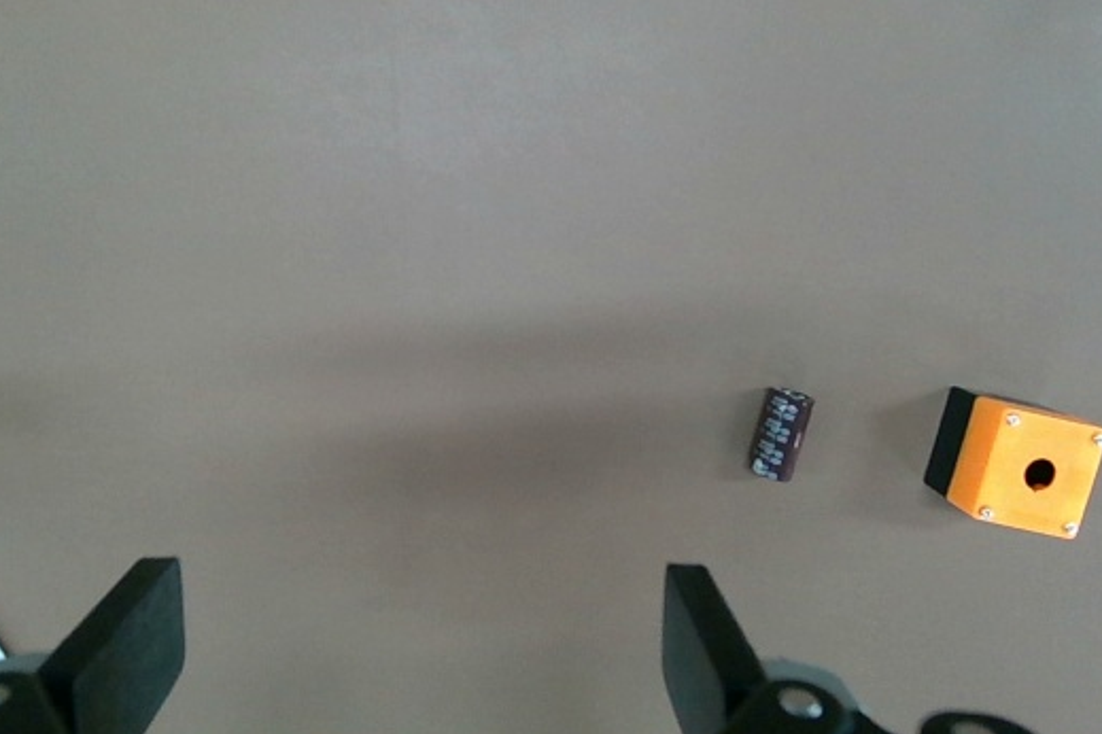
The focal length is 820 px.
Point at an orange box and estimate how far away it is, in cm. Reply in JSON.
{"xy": [1016, 463], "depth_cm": 53.3}
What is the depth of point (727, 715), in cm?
11.3
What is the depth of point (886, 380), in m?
0.589
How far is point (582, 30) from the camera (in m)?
0.561
